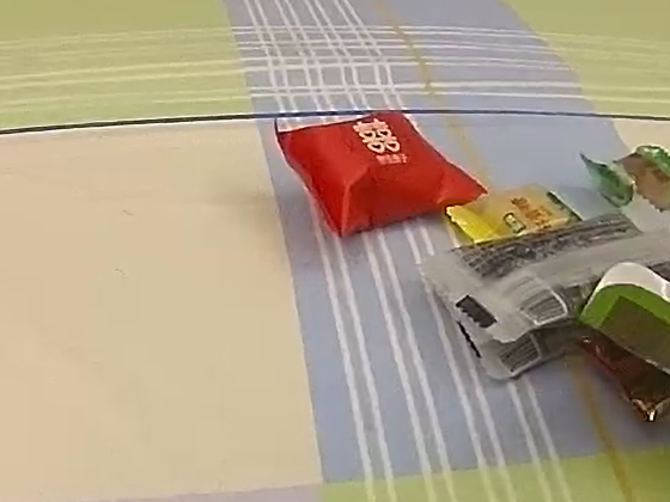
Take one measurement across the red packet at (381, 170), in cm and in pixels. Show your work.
Physical size ≈ 3.7 cm
Edges: (368, 114), (394, 223)
Size in the image = √((394 - 368)² + (223 - 114)²) = 112 px
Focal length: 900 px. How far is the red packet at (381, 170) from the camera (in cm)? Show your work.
Distance from the camera = focal length · physical size / size in the image = 900 · 3.7 / 112 = 29.7 cm
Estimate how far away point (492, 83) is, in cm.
37.2
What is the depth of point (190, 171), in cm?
30.6
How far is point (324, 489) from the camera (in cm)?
21.5
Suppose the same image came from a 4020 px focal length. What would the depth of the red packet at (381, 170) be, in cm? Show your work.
Distance from the camera = focal length · physical size / size in the image = 4020 · 3.7 / 112 = 132.8 cm
